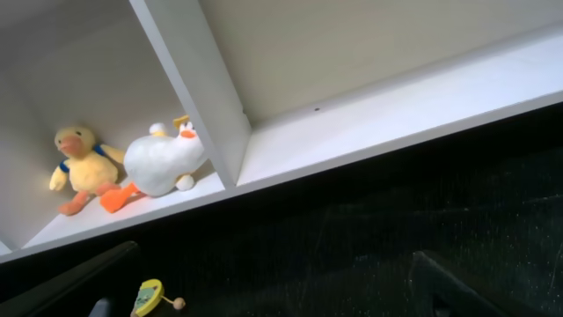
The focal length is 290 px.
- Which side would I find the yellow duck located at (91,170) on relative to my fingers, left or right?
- Left, judging by the image.
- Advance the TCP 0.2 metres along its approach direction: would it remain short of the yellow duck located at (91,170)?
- yep
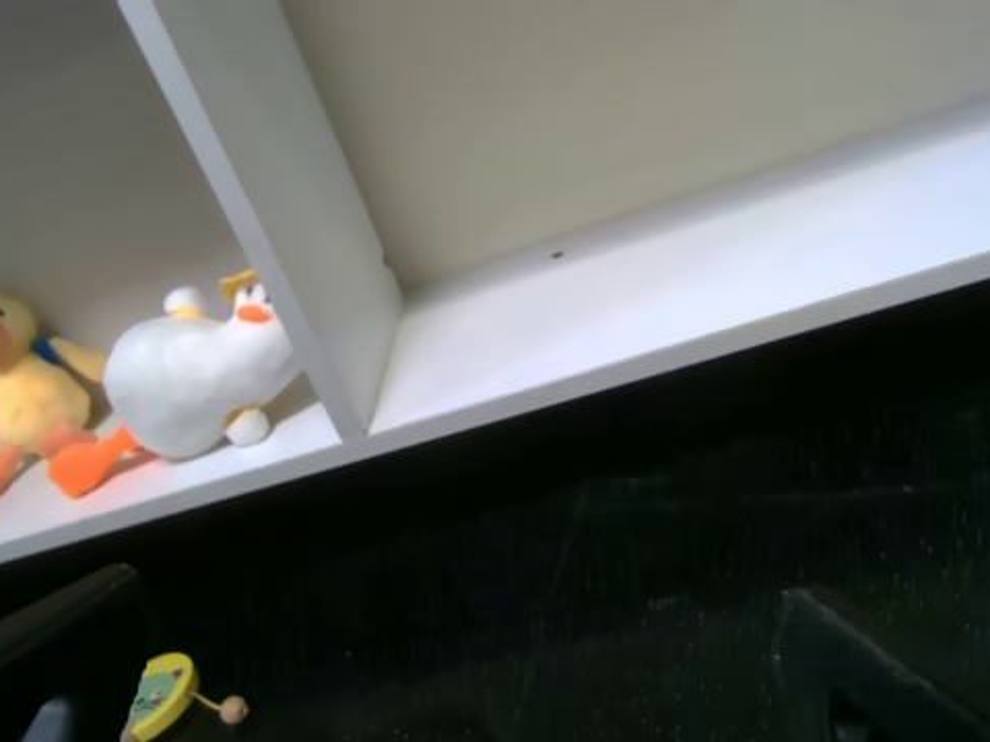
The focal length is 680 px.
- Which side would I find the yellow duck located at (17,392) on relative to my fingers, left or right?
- Left, judging by the image.
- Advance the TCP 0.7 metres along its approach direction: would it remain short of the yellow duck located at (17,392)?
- nope
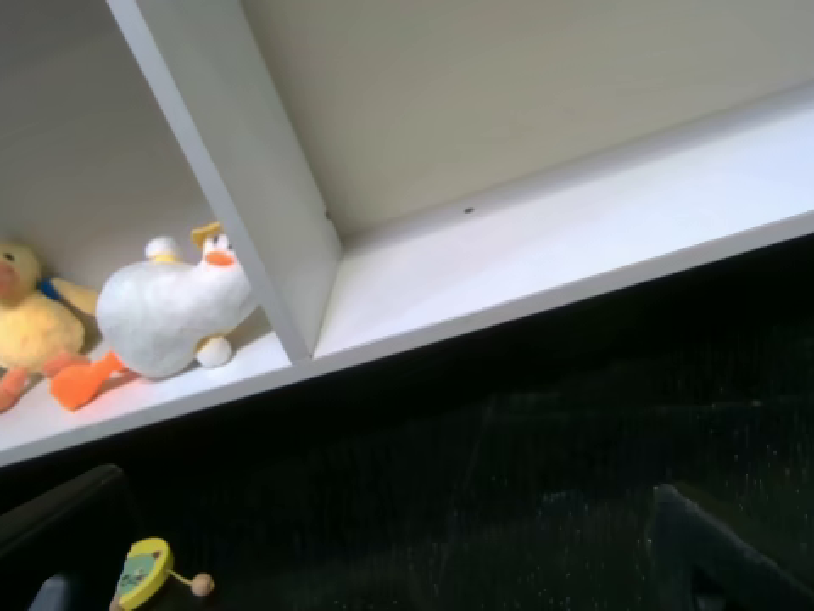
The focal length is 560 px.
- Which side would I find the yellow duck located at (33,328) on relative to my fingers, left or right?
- Left, judging by the image.
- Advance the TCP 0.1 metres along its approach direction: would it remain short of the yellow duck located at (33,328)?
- yep
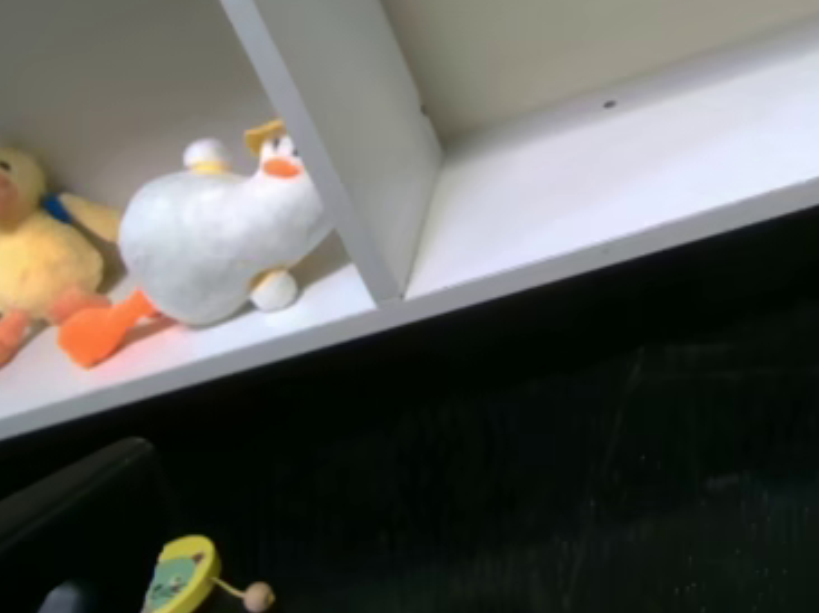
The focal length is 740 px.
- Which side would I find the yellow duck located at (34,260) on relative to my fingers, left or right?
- Left, judging by the image.
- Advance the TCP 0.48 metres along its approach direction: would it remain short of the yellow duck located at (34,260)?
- nope
